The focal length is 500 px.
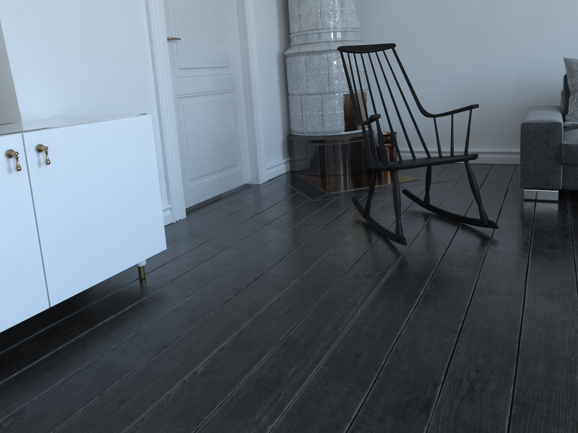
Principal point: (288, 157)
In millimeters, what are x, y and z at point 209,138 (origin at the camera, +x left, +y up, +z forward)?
(565, 134, 3516)

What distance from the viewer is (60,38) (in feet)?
7.81

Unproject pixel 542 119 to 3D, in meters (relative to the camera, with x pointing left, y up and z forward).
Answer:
(-1.51, 0.23, 2.96)

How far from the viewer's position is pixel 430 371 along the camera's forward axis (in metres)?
1.42

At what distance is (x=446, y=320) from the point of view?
1690 mm

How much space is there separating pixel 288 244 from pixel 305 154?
1.70m

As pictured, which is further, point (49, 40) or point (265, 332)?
point (49, 40)

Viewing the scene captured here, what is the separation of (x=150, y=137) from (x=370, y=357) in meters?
1.26

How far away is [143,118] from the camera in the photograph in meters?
2.10

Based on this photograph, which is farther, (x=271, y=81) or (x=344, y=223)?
(x=271, y=81)

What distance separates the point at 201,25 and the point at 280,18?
1076 mm

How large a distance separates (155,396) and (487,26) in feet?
12.1

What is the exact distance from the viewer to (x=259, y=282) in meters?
2.11

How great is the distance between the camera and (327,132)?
409cm

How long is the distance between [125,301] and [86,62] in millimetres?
1235

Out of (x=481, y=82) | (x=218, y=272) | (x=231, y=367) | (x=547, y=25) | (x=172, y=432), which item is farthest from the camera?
(x=481, y=82)

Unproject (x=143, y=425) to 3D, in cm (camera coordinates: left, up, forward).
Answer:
(37, -69, 128)

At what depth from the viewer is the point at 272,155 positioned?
13.8 ft

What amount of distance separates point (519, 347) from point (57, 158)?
5.35 feet

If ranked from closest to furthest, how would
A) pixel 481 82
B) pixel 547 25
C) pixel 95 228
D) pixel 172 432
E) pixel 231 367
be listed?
pixel 172 432 → pixel 231 367 → pixel 95 228 → pixel 547 25 → pixel 481 82

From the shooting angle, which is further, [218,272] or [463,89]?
[463,89]

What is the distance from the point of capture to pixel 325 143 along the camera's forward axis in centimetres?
408

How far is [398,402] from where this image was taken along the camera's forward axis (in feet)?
4.25
